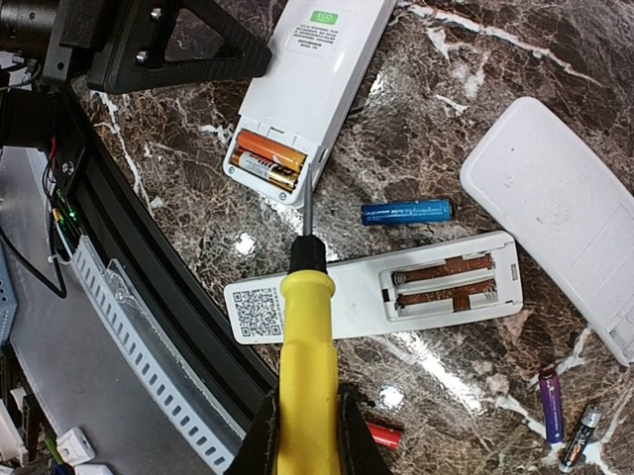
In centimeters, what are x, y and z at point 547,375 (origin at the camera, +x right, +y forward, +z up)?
(11.7, 12.7, -6.7)

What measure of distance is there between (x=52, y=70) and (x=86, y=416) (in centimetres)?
40.5

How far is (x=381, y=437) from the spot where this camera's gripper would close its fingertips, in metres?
0.098

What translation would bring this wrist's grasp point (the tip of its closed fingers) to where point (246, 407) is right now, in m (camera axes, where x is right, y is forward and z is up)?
(-0.043, 0.119, -0.065)

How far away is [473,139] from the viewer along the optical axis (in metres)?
0.142

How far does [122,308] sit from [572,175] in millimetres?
315

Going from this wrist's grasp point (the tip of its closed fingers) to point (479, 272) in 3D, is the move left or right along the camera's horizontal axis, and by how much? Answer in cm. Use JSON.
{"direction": "right", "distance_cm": 7.4}

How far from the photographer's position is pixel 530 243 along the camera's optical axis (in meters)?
0.120

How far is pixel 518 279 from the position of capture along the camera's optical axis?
0.404ft

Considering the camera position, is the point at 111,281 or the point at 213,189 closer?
the point at 213,189

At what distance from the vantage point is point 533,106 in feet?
0.377

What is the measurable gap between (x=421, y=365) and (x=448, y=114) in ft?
0.414

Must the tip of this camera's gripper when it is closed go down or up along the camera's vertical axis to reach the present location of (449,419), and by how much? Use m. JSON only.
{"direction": "down", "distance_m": 0.046}

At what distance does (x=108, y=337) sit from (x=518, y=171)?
1.099 ft

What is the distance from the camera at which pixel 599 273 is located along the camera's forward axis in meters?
0.106

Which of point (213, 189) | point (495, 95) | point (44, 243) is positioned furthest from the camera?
point (44, 243)

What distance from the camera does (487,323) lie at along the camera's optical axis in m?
0.145

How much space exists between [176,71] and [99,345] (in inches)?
10.78

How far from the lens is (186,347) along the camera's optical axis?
0.746 feet

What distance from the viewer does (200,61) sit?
0.143 m

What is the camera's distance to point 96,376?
29.3 centimetres

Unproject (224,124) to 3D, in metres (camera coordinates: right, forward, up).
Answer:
(-0.052, 0.199, 0.071)

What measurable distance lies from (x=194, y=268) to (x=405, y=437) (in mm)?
170

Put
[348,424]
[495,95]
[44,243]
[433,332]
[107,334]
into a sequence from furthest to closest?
1. [44,243]
2. [107,334]
3. [433,332]
4. [495,95]
5. [348,424]

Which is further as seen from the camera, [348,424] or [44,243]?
[44,243]

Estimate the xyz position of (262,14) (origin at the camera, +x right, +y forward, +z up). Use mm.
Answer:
(-29, 183, 143)

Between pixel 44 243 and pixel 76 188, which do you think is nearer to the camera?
pixel 76 188
